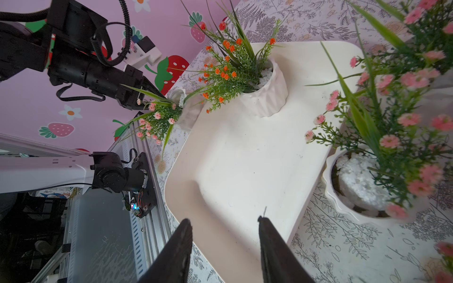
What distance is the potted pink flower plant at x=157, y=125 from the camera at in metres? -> Somewhere near 0.272 m.
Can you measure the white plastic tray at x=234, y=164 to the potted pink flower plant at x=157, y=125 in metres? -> approx 0.176 m
